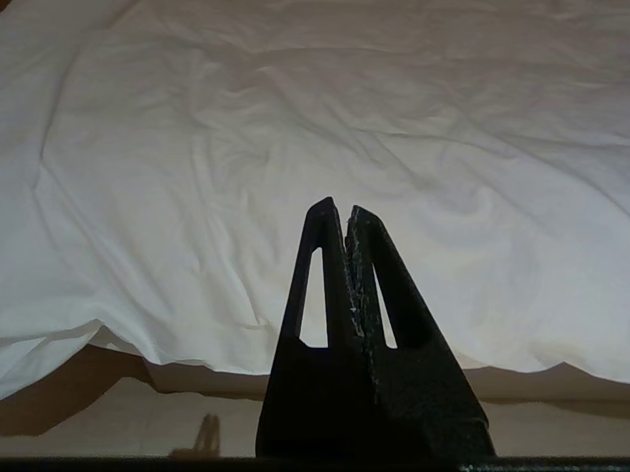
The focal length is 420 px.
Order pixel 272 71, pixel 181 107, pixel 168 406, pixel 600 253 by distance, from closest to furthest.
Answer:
pixel 600 253
pixel 181 107
pixel 272 71
pixel 168 406

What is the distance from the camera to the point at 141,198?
1.514ft

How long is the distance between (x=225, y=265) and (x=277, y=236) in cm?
6.7

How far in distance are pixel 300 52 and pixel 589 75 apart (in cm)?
44.9

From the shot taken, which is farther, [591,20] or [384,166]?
[591,20]

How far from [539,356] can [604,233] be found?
16.7cm

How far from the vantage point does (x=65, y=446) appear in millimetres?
780

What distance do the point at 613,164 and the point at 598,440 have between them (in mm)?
614

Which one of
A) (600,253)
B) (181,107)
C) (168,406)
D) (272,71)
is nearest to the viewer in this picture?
(600,253)

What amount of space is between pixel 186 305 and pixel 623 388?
83.6 cm

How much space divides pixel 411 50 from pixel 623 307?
1.635ft

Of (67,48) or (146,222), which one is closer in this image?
(146,222)

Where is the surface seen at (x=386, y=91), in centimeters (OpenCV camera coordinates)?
(9.8, -19.7, 57.7)

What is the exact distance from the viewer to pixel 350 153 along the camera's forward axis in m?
0.475

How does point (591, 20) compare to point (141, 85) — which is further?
point (591, 20)

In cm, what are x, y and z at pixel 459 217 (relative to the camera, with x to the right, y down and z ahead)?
(15.3, -2.0, 45.0)

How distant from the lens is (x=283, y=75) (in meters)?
0.598

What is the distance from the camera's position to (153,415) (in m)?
0.822

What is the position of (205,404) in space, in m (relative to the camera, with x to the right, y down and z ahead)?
(-0.218, 0.337, 0.838)

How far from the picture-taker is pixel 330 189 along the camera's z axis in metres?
0.456

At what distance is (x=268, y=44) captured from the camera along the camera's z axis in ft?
2.326

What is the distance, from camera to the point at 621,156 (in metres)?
0.484

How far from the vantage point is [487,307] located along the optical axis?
18.37 inches
